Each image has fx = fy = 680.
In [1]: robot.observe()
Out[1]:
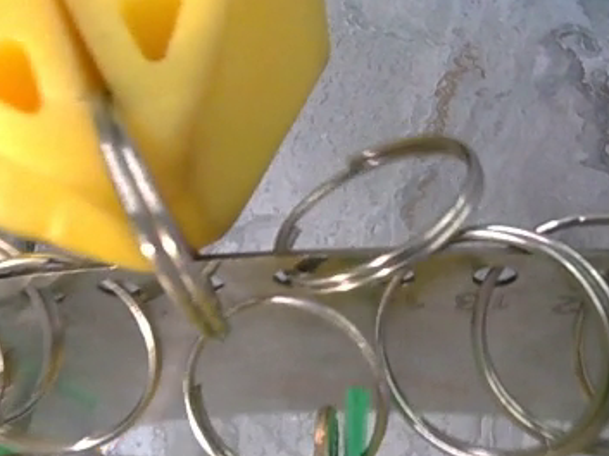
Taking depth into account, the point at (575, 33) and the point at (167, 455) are 295 mm apart.
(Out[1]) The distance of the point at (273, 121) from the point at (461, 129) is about 273 mm.
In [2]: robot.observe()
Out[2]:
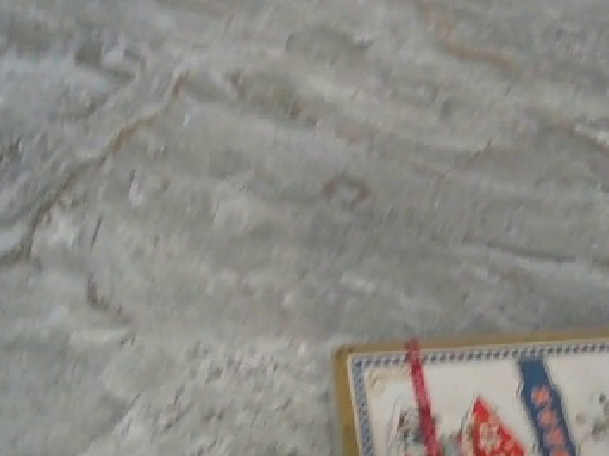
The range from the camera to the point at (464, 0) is 288 mm.
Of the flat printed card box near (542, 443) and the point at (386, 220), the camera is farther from the point at (386, 220).
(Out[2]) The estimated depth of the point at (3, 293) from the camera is 186 mm.
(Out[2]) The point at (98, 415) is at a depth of 164 mm.
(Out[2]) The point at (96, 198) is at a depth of 209 mm.
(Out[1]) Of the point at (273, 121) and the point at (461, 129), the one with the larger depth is the point at (461, 129).
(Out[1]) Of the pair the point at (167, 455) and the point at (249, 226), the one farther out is the point at (249, 226).
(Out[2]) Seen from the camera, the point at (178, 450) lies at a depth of 159 mm.
